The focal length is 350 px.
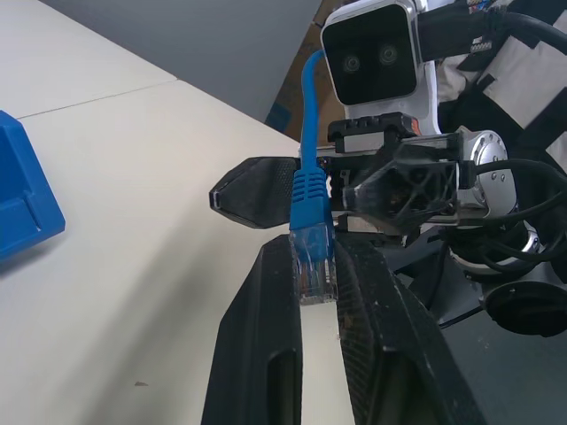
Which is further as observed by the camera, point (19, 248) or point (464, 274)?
point (464, 274)

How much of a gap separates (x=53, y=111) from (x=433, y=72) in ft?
1.118

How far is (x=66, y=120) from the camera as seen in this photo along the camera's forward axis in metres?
0.334

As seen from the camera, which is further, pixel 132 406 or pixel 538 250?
pixel 538 250

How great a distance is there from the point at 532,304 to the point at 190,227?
0.299 metres

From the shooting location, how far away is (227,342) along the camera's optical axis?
6.3cm

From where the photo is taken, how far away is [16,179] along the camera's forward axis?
0.195 metres

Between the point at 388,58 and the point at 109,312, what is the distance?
20.8 cm

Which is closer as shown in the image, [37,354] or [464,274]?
[37,354]

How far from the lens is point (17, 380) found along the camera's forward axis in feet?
0.533

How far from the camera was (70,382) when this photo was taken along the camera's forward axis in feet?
0.565

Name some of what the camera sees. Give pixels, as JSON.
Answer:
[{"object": "blue cable", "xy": [310, 189]}]

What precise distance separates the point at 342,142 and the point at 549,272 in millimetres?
233

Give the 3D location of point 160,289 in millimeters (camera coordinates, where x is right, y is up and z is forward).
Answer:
(-85, -52, 242)

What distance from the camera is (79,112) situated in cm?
35.5

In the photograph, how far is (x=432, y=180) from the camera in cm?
11.8

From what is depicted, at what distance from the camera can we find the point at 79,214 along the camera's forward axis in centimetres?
25.4

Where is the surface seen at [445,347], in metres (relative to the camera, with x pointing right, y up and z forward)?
(0.028, -0.023, 0.061)
